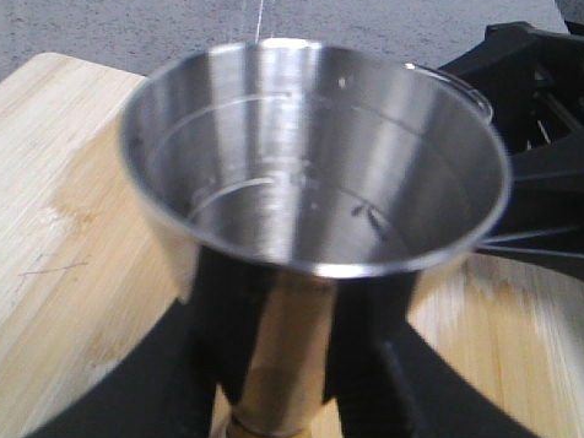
how far should the hand go to the side and up or down to be in front of the jigger seen at (x=308, y=173)
Tell me briefly.
Translate 0.2 inches right and 1.3 inches up.

